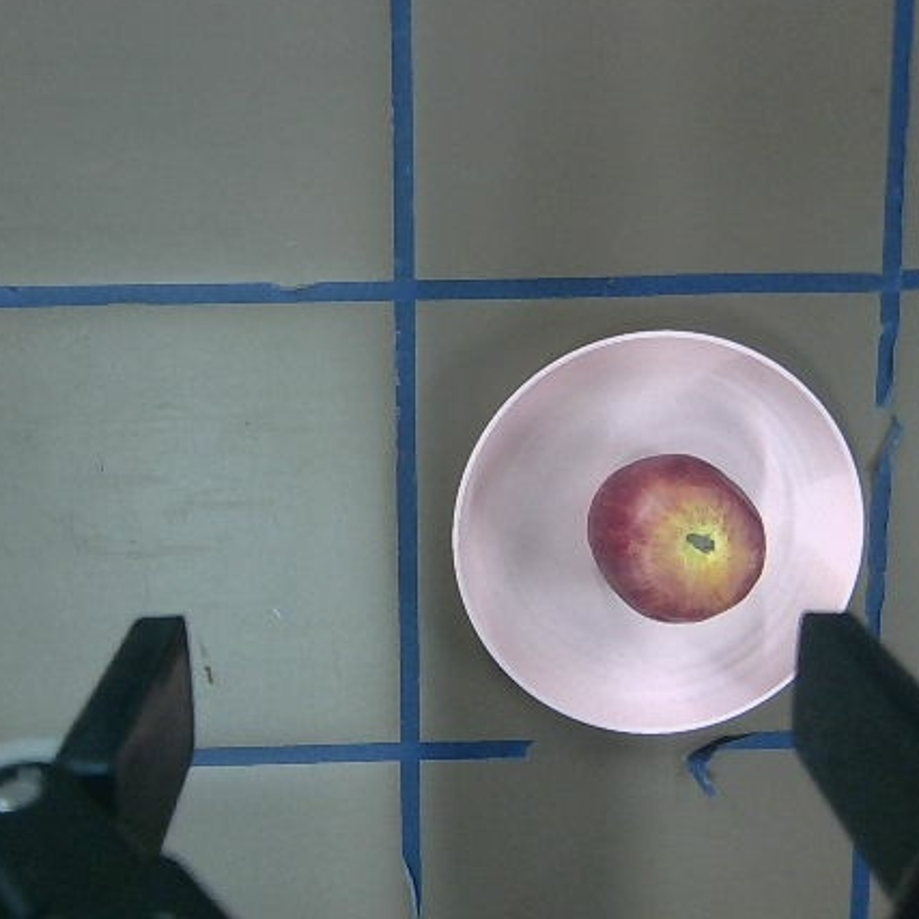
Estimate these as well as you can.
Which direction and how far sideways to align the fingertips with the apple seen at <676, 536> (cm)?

9.4 cm to the right.

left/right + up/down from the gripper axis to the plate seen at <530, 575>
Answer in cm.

3.7 cm to the right; 11.9 cm down.

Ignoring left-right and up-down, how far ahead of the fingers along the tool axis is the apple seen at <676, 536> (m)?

Roughly 0.265 m.

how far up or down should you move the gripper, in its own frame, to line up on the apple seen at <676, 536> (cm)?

7.6 cm down.

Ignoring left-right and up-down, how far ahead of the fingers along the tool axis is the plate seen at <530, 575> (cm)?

Roughly 32.7 cm.

